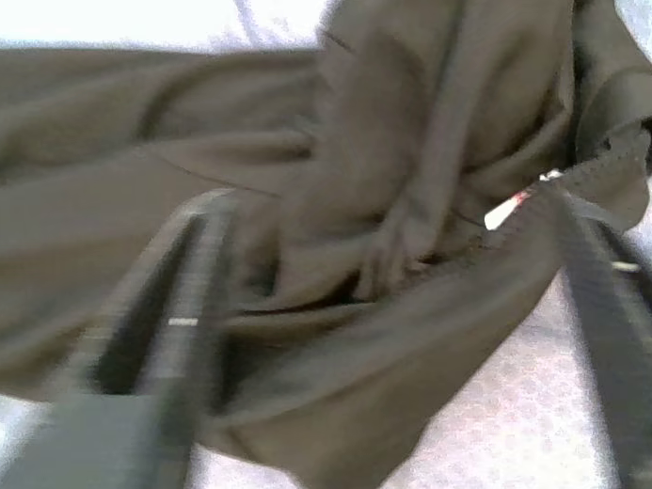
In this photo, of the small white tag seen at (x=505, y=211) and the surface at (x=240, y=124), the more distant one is the surface at (x=240, y=124).
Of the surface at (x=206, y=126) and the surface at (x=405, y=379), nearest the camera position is the surface at (x=405, y=379).
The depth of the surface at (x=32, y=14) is 30.7 centimetres.
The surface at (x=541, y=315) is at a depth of 22.7 centimetres.
